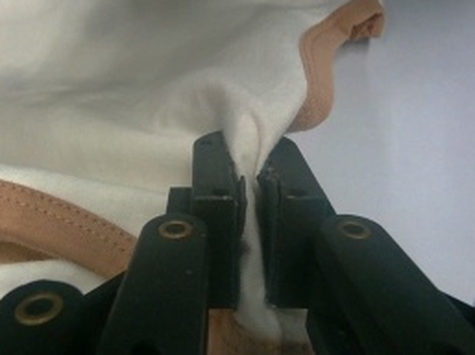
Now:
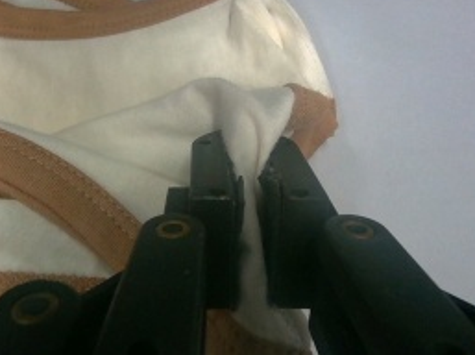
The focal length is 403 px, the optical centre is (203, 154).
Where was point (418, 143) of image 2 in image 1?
[448, 53]
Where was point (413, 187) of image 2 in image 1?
[439, 82]
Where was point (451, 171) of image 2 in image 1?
[473, 75]
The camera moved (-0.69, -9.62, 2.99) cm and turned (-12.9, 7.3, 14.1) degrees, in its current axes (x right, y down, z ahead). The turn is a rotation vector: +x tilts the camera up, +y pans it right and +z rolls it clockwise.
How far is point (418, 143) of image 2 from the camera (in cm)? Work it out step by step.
Same point in image 1: (448, 53)
Lens distortion: small
With the camera's turn undone = (448, 53) rotated by (12.9, -7.3, -14.1) degrees = (360, -95)
Parallax in y = -95 − 143 = -238 px
Pixels from centre = -95 − 154 = -249 px
Depth = (focal length × move down − pixels from centre × move ahead) / parallax = (403 × (-9.62) − (-249) × 2.99) / (-238) = (-3876.86 − (-744.51)) / (-238) = -3132.35 / (-238) = 13.2 cm
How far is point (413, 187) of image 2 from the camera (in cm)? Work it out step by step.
Same point in image 1: (439, 82)
Lens distortion: small
With the camera's turn undone = (439, 82) rotated by (12.9, -7.3, -14.1) degrees = (355, -61)
Parallax in y = -61 − 187 = -248 px
Pixels from centre = -61 − 154 = -215 px
Depth = (focal length × move down − pixels from centre × move ahead) / parallax = (403 × (-9.62) − (-215) × 2.99) / (-248) = (-3876.86 − (-642.85)) / (-248) = -3234.01 / (-248) = 13.0 cm
